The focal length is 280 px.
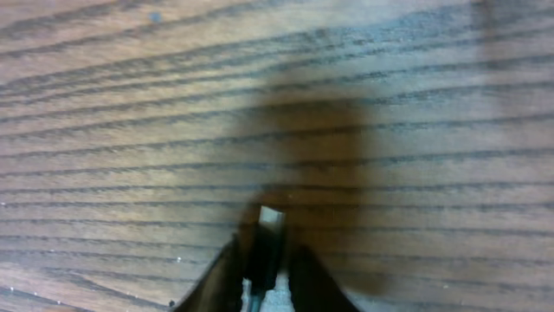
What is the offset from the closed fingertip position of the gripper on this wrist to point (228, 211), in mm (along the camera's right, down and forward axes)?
(-16, -14, 7)

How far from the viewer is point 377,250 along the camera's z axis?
94mm

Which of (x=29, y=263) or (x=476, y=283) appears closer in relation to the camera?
(x=476, y=283)

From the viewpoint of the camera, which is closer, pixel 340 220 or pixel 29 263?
pixel 340 220

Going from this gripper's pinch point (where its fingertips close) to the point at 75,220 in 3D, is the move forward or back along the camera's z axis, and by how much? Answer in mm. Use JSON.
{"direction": "forward", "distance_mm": 19}

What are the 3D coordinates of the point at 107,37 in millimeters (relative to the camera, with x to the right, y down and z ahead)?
(-61, -43, 102)

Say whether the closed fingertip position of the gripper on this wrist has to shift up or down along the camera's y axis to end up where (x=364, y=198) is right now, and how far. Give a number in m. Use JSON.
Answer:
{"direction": "up", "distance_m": 0.020}

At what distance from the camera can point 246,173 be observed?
99 millimetres

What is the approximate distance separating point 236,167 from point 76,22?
0.08m

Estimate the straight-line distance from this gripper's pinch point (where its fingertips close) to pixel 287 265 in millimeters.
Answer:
8

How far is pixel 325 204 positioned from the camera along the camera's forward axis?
3.74 inches

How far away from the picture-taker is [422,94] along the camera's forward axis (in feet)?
0.28

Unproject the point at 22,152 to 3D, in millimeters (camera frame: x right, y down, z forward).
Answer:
(-103, -1, 114)

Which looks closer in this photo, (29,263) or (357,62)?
(357,62)

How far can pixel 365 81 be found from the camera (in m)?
0.09

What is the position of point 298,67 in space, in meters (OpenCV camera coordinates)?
(0.008, -0.028, 0.092)

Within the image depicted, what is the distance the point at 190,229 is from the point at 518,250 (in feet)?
0.35

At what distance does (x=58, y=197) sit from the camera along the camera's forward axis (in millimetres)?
114

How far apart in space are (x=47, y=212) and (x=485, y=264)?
0.16 metres

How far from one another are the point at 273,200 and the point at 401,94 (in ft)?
0.18

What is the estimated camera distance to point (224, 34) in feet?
0.31

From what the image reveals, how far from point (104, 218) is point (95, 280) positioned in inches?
1.08

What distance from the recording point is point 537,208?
0.275ft

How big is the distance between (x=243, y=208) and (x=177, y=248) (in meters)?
0.03

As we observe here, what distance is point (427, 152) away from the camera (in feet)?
0.29
